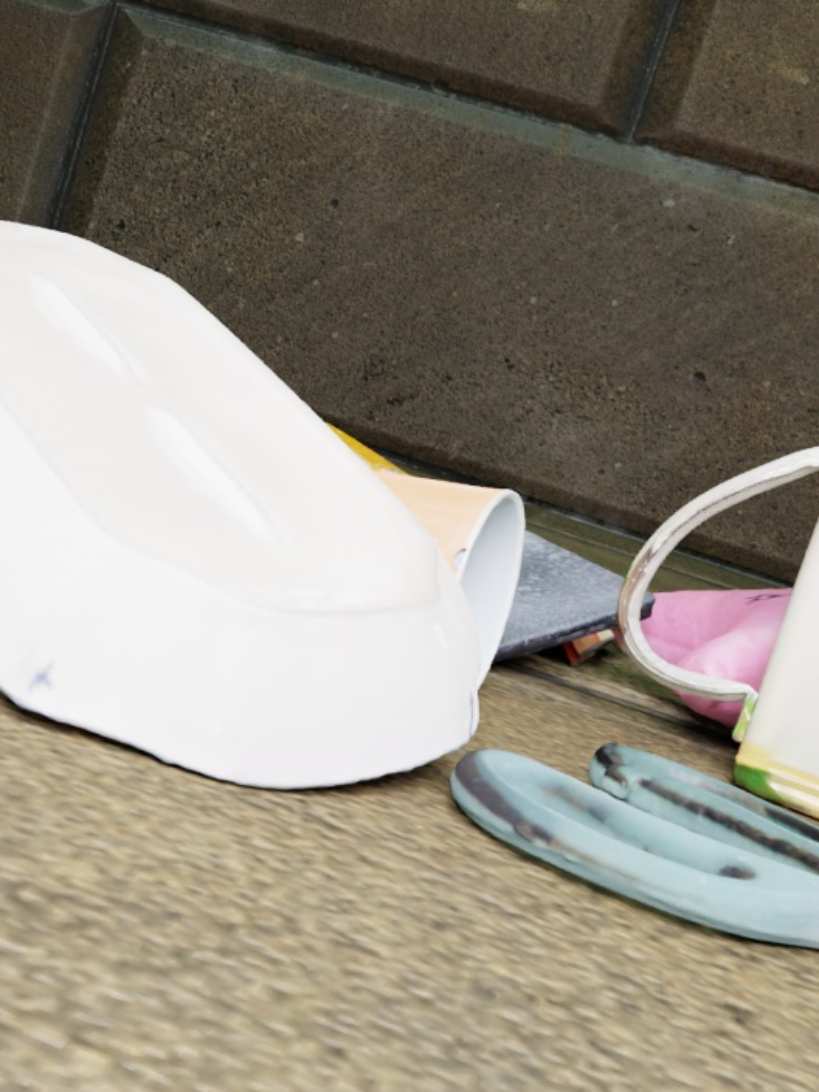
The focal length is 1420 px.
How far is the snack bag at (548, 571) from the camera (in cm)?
77.8
